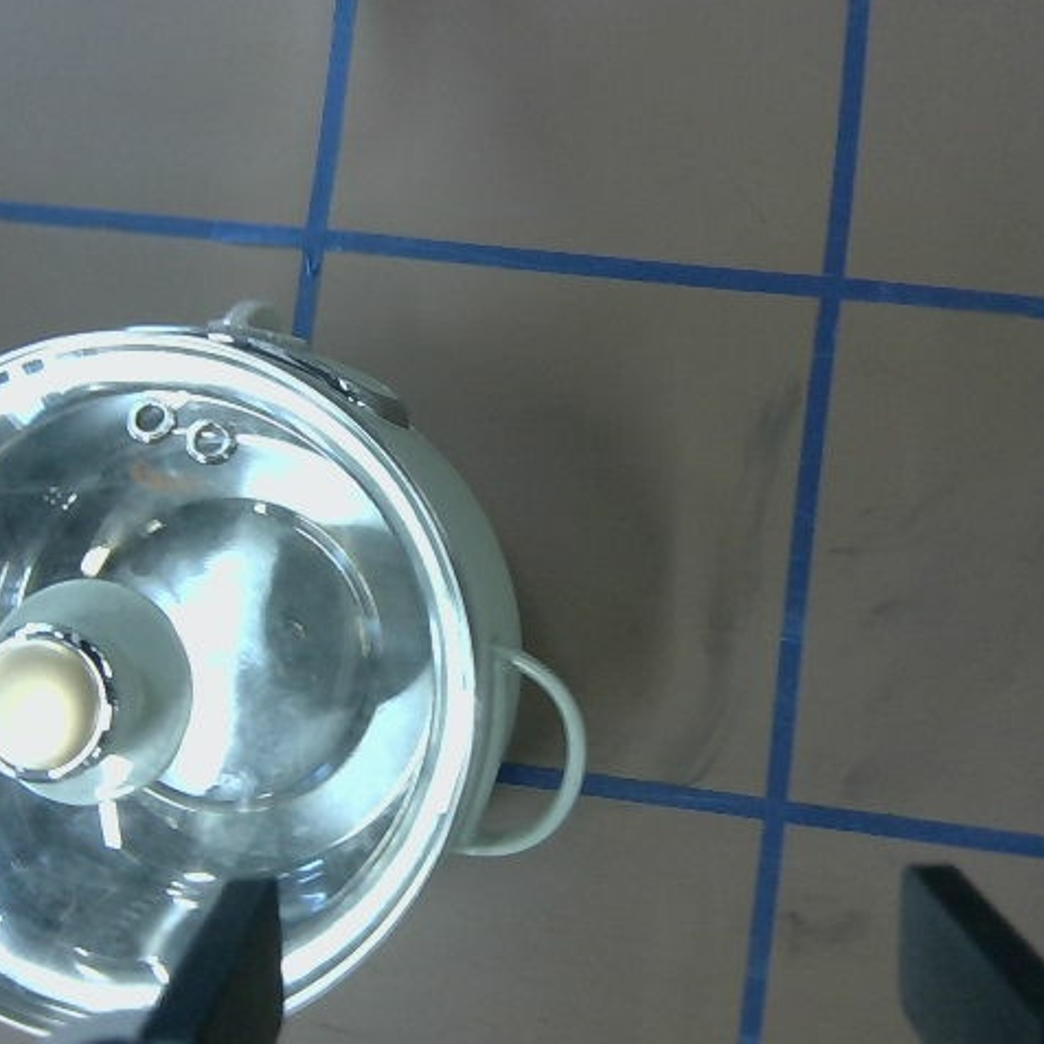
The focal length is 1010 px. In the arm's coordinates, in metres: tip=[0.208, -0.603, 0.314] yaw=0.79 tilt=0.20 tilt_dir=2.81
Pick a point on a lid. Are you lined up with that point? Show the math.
Lid: at (139, 654)
Spot straight below the gripper: (596, 702)
Error right in the picture: about -0.136 m
Error up in the picture: about 0.031 m
Picture right, in the arm's axes = (cos(yaw), sin(yaw)) = (cos(0.79), sin(0.79)) = (0.704, 0.710)
Picture up, in the arm's axes = (-sin(yaw), cos(yaw)) = (-0.710, 0.704)
Move = error right * picture right + error up * picture up = -0.136 * (0.704, 0.710) + 0.031 * (-0.710, 0.704) = (-0.118, -0.075) m
New position = tip + move = (0.208, -0.603) + (-0.118, -0.075) = (0.090, -0.678) m
Length of the move = sqrt((-0.118)^2 + (-0.075)^2) = 0.140 m
Lined up (within 0.02 m)? 0.140 >= 0.02, so no
